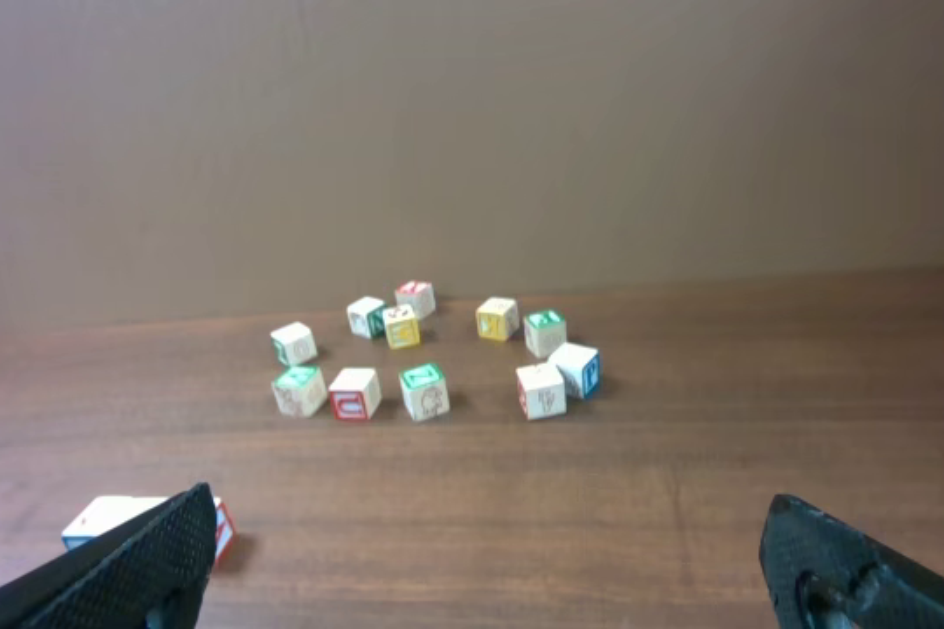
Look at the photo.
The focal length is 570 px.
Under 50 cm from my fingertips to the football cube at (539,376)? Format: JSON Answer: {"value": true}
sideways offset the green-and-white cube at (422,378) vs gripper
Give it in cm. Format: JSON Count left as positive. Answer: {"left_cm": 5}
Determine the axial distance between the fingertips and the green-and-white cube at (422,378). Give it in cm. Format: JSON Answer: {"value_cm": 31}
